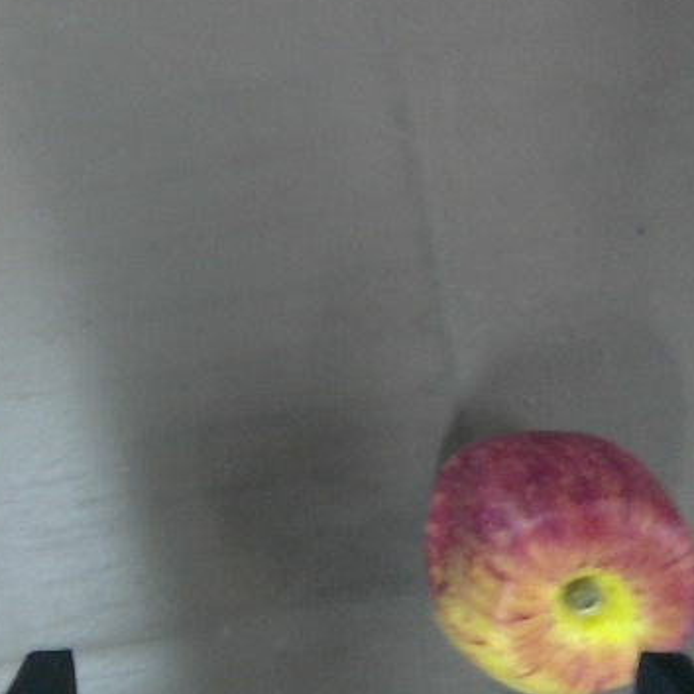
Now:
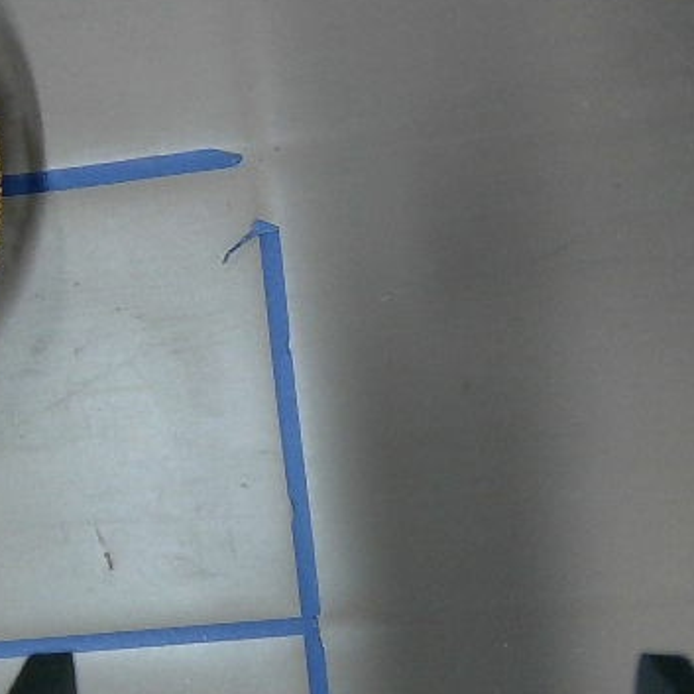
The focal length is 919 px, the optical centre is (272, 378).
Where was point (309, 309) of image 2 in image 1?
out of view
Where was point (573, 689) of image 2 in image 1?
out of view
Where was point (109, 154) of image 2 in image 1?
out of view
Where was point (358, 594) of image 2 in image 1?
out of view
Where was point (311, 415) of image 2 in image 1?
out of view
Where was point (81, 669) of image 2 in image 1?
out of view
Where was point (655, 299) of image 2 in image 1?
out of view
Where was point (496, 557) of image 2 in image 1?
out of view
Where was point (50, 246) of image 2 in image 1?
out of view
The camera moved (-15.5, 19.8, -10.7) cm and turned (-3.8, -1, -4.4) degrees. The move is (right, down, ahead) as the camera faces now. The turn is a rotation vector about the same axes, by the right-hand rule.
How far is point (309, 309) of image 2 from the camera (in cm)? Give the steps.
Match in image 1: out of view, so can't triangulate
Depth by eye ≈ 43.4 cm
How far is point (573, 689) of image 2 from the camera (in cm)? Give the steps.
Match in image 1: out of view, so can't triangulate
Depth by eye ≈ 46.8 cm
